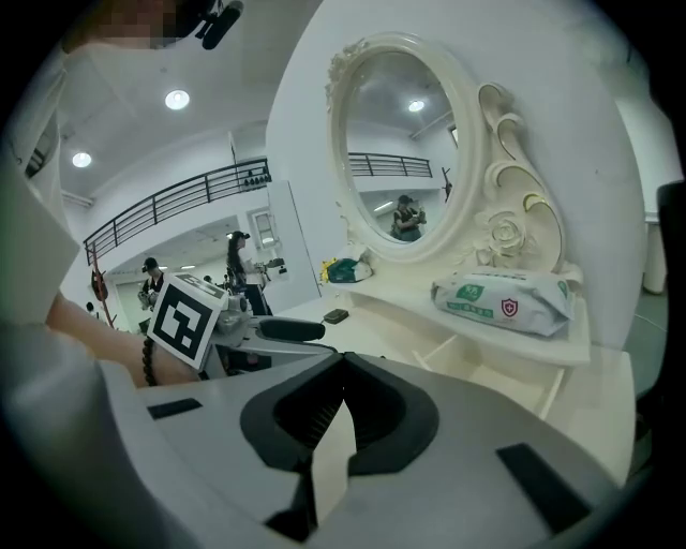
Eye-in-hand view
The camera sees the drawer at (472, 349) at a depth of 18.7 cm.
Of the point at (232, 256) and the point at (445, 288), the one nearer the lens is the point at (445, 288).
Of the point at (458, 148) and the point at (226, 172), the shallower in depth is the point at (458, 148).
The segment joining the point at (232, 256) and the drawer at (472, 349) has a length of 233.8 cm.
